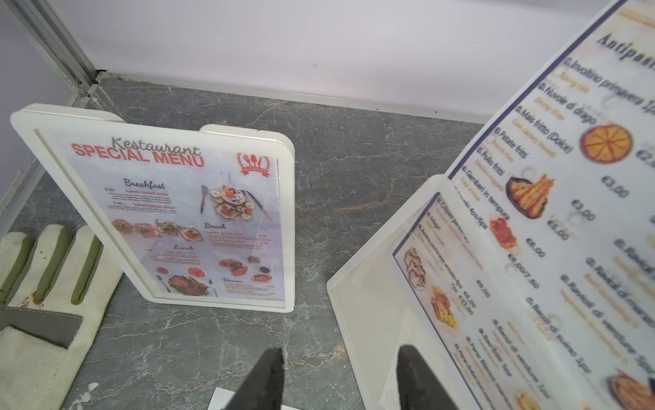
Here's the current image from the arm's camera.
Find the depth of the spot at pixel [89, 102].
around 45 cm
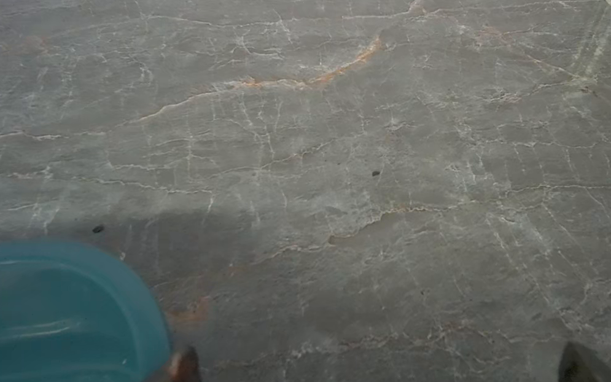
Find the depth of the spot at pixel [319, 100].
around 28 cm
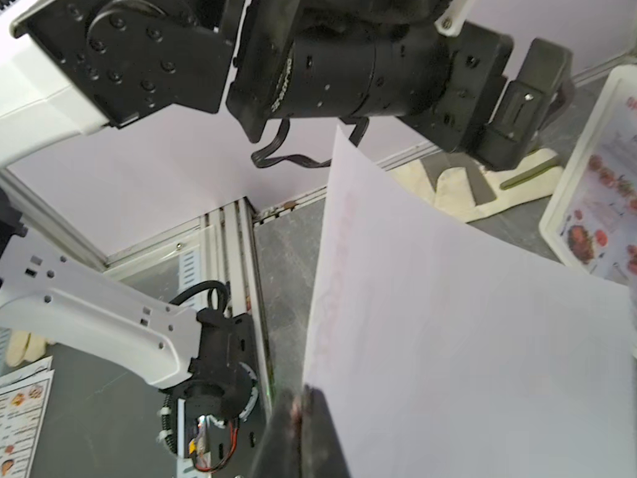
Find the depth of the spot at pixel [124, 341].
around 38 cm
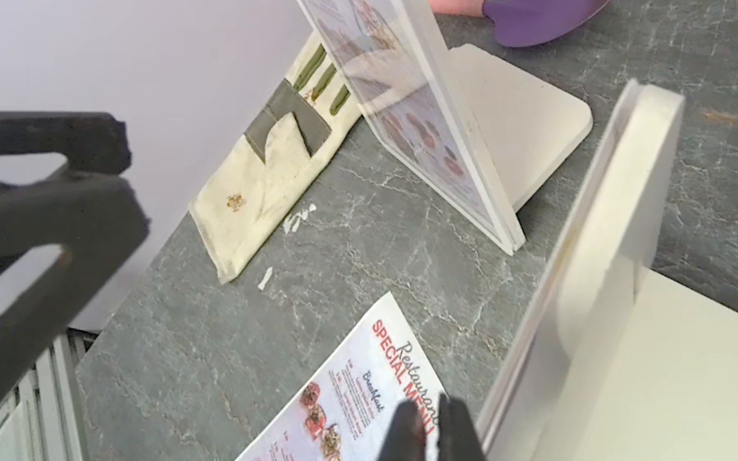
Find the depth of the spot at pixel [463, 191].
around 34 cm
